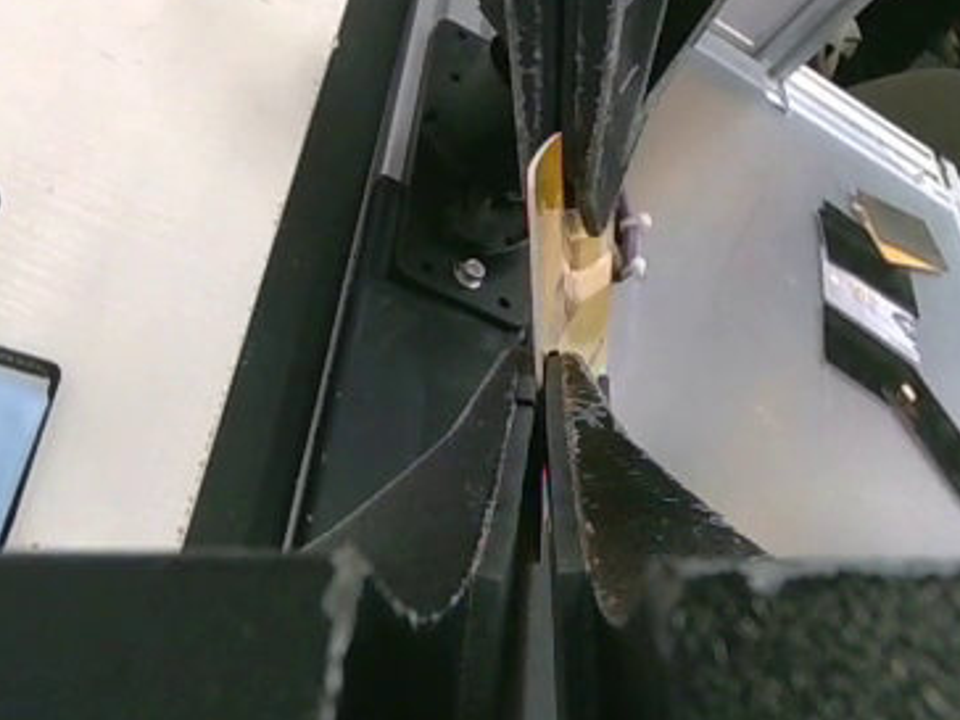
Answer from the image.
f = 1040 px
How far away is the tan credit card at pixel (x=570, y=262) from the hand's fingertips (inches)?
0.8 in.
